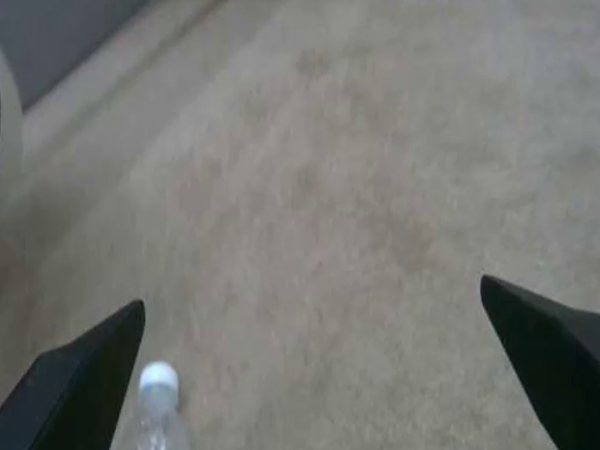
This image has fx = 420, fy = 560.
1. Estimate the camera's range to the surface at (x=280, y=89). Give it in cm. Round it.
roughly 65 cm
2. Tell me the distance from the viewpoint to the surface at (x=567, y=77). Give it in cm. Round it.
roughly 56 cm
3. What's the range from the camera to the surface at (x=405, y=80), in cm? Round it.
roughly 61 cm
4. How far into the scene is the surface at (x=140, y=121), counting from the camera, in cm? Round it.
roughly 65 cm
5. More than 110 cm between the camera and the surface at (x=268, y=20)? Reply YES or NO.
NO
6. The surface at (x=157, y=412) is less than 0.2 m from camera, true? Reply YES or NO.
NO
